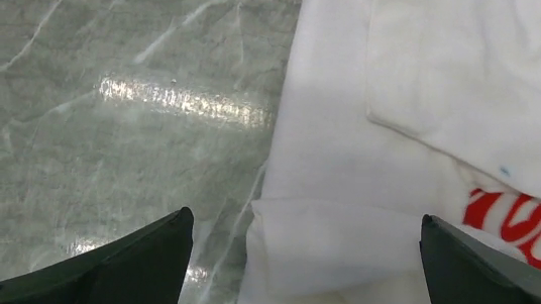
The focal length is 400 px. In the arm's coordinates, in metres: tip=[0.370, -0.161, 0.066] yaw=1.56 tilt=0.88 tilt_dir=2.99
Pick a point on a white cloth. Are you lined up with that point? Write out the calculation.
White cloth: at (508, 38)
Where the gripper would land, going straight down: (295, 210)
Gap right in the image ≈ 0.114 m
Gap up in the image ≈ 0.090 m
Image right, in the arm's axes = (cos(yaw), sin(yaw)) = (cos(1.56), sin(1.56)) = (0.011, 1.000)
Image up, in the arm's axes = (-sin(yaw), cos(yaw)) = (-1.000, 0.011)
Move = gap right * image right + gap up * image up = 0.114 * (0.011, 1.000) + 0.090 * (-1.000, 0.011) = (-0.089, 0.115) m
New position = tip + move = (0.370, -0.161) + (-0.089, 0.115) = (0.281, -0.046) m
Distance to move = sqrt((-0.089)^2 + 0.115^2) = 0.145 m
Lined up (within 0.02 m)? 0.145 >= 0.02, so no
